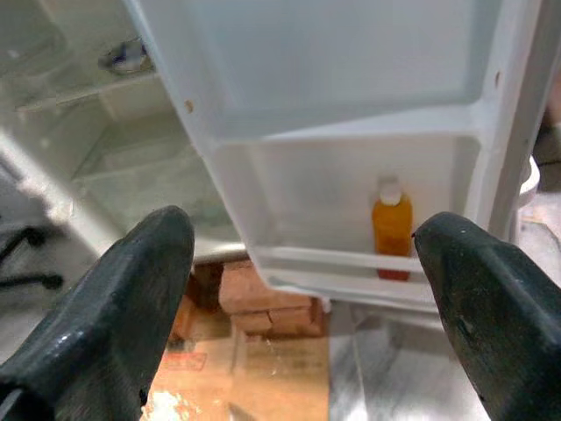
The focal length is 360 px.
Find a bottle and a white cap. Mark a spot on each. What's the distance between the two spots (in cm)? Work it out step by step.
Bottle: at (392, 212), depth ≈ 51.5 cm
White cap: at (390, 189), depth ≈ 49.6 cm
Gap across the image ≈ 3.5 cm
Depth gap = 51.5 - 49.6 = 1.9 cm
Distance = sqrt(gap across the image^2 + depth gap^2) = sqrt(3.5^2 + 1.9^2) = 4.0 cm
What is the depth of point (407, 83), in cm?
38.0
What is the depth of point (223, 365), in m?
0.90
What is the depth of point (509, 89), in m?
0.31
